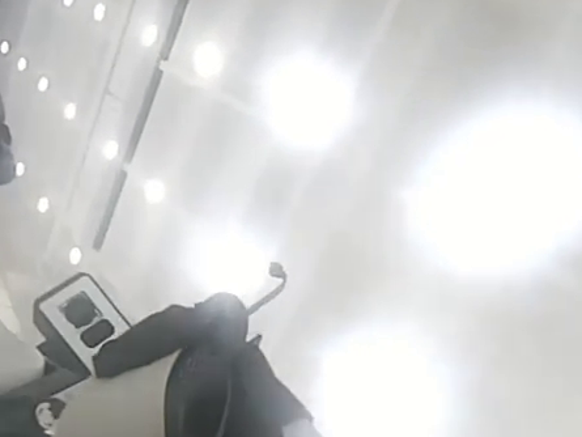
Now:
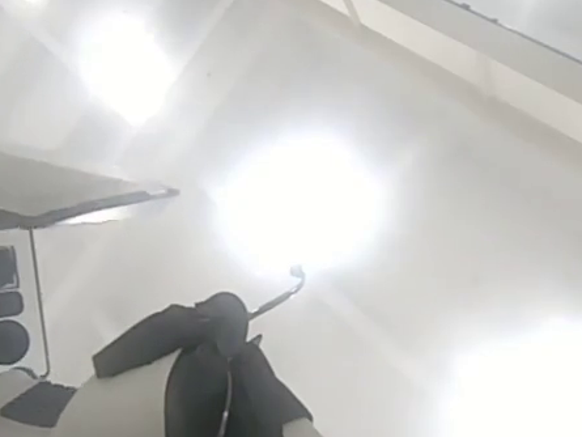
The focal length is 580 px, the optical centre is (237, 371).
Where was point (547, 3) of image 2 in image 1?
out of view
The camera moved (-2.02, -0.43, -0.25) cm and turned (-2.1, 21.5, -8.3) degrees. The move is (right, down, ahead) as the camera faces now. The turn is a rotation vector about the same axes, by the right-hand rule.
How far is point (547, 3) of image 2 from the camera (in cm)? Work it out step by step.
In image 1: out of view, so can't triangulate
Depth by eye ≈ 247.5 cm
